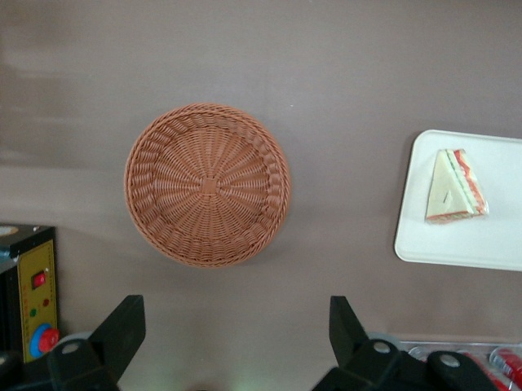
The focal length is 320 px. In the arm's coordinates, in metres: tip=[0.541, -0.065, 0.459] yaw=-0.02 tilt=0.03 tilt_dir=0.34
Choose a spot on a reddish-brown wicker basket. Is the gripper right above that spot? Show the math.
Reddish-brown wicker basket: pixel (207, 183)
Spot straight below the gripper: (249, 191)
Error right in the picture ~ -0.078 m
Error up in the picture ~ 0.015 m
Picture right, in the arm's axes = (cos(yaw), sin(yaw)) = (cos(-0.02), sin(-0.02)) = (1.000, -0.020)
Picture up, in the arm's axes = (-sin(yaw), cos(yaw)) = (0.020, 1.000)
Move = error right * picture right + error up * picture up = -0.078 * (1.000, -0.020) + 0.015 * (0.020, 1.000) = (-0.078, 0.017) m
New position = tip + move = (0.541, -0.065) + (-0.078, 0.017) = (0.463, -0.048) m
Distance to move = sqrt((-0.078)**2 + 0.017**2) = 0.080 m
Lined up (within 0.02 m)? 0.080 >= 0.02, so no
